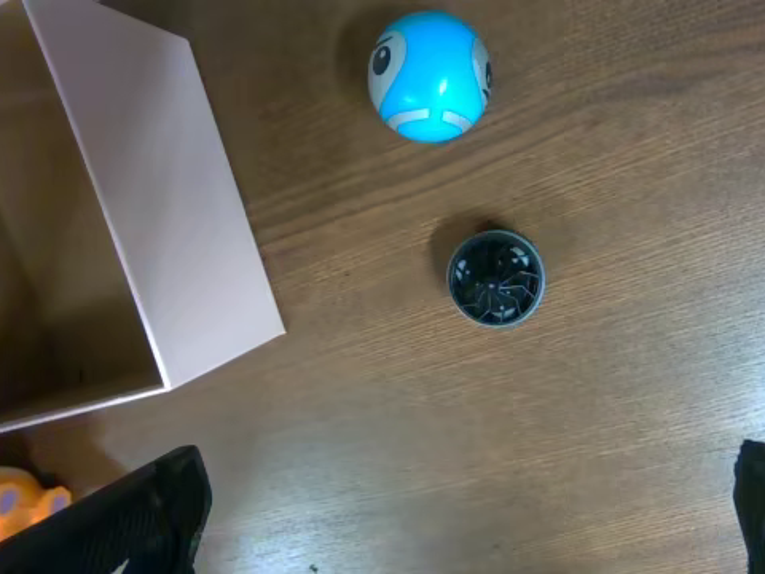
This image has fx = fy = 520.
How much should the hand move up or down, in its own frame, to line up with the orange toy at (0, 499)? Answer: Down by 8.2 inches.
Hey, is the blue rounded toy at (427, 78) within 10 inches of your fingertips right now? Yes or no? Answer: Yes.
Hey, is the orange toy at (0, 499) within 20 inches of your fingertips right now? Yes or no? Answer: Yes.
